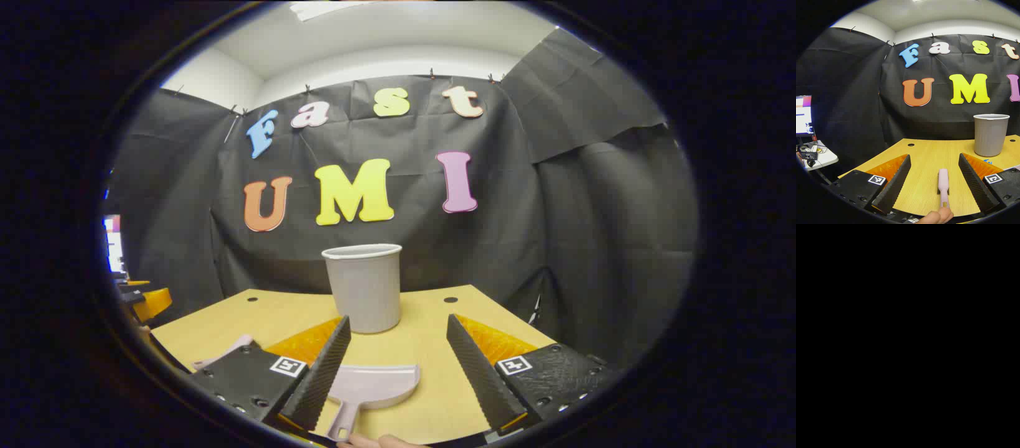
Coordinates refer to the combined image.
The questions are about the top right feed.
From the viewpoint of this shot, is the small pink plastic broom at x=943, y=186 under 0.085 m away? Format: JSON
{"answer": false}

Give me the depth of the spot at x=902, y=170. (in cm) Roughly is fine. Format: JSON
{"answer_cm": 10}

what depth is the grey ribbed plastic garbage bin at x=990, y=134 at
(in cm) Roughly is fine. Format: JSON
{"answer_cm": 29}

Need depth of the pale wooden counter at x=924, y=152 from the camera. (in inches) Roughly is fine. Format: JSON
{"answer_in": 19}

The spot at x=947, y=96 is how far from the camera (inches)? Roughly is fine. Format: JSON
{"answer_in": 25}

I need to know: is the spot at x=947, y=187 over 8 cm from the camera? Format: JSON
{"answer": true}

